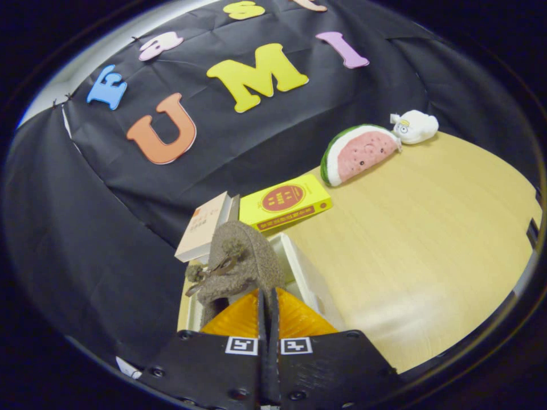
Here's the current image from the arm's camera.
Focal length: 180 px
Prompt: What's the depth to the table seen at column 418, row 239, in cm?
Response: The depth is 27.8 centimeters.

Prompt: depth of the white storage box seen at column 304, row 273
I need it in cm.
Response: Roughly 21.3 centimeters.

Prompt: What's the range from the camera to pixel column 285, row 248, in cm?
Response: Looks like 24.6 centimeters.

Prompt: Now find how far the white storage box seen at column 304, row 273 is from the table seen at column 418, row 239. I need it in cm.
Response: Somewhere around 26.4 centimeters.

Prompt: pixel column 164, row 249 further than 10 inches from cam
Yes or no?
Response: yes

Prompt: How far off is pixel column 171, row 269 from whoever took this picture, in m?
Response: Pixel column 171, row 269 sits about 0.872 meters away.

